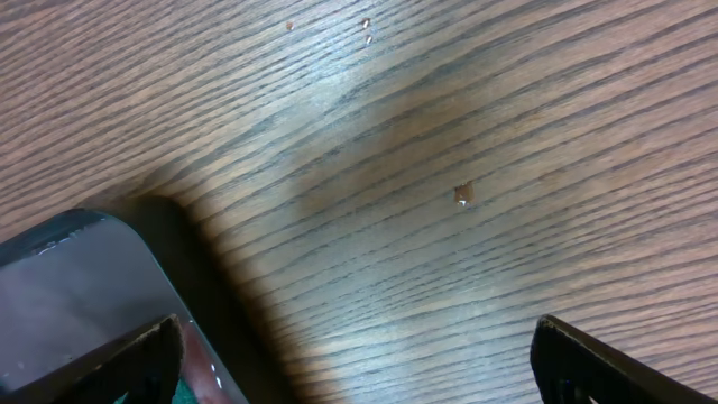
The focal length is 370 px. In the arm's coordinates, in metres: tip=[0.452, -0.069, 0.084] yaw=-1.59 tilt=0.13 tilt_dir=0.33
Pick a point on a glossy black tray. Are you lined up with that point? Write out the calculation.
Glossy black tray: pixel (77, 279)
Spot straight below the gripper: (364, 217)
Offset right in the image: about -0.156 m
Offset up in the image: about -0.040 m
Image right, in the arm's axes = (cos(yaw), sin(yaw)) = (cos(-1.59), sin(-1.59)) = (-0.019, -1.000)
Image up, in the arm's axes = (-sin(yaw), cos(yaw)) = (1.000, -0.019)
Move = offset right * image right + offset up * image up = -0.156 * (-0.019, -1.000) + (-0.040) * (1.000, -0.019) = (-0.037, 0.157) m
Target = tip + move = (0.452, -0.069) + (-0.037, 0.157) = (0.415, 0.088) m
Length of the move = sqrt((-0.037)^2 + 0.157^2) = 0.161 m
Lined up (within 0.02 m)? 0.161 >= 0.02, so no
